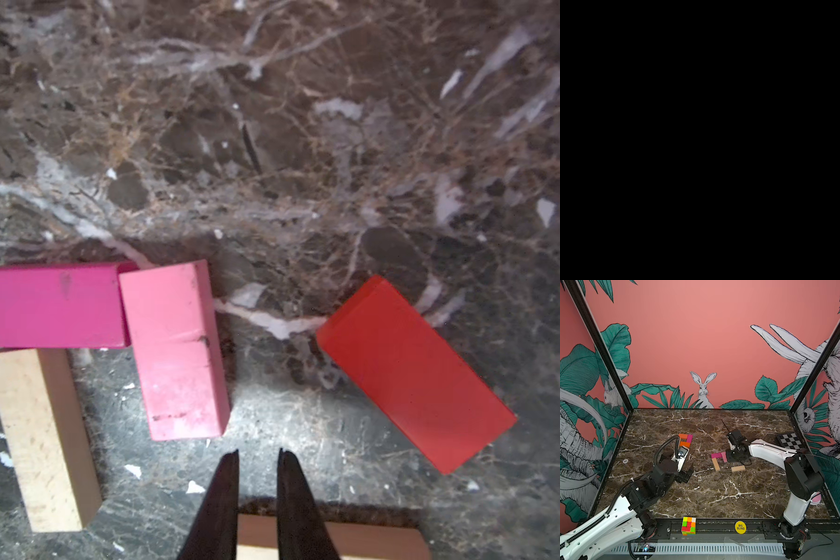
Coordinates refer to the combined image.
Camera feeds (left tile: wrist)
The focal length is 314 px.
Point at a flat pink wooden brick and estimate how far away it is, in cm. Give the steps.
Position in the image: (173, 348)
Opposite edges: (162, 266), (189, 438)
Span in pixels = sqrt((189 - 162)**2 + (438 - 266)**2) = 174 px
Actual span ~ 6.0 cm
Distance from the camera = focal length * actual span / span in pixels = 314 * 6.0 / 174 = 10.8 cm
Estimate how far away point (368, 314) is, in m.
0.102
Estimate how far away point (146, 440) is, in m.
0.137
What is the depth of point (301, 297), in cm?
11.8
